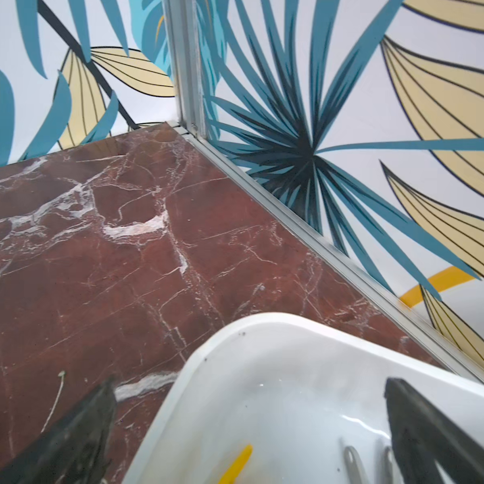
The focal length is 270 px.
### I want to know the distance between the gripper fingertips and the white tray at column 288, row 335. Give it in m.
Roughly 0.061 meters

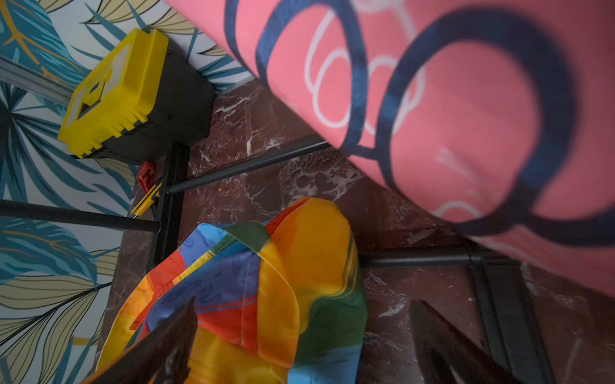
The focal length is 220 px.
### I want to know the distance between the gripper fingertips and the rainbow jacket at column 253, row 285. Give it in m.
Roughly 0.047 meters

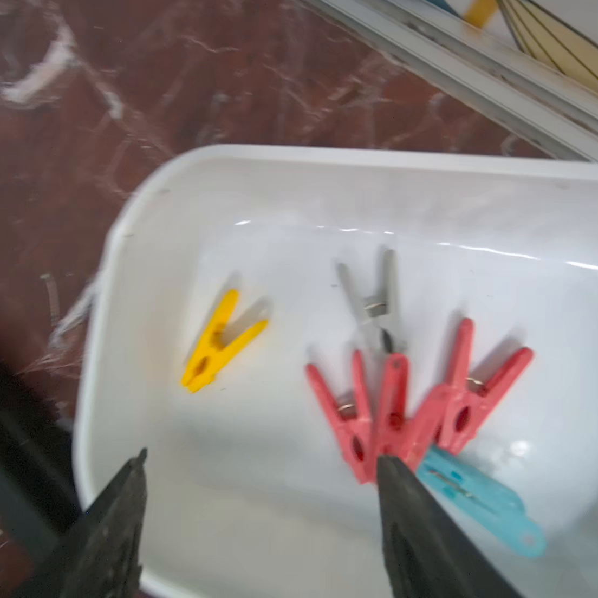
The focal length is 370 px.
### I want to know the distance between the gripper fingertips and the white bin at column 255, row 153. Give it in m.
Roughly 0.104 meters

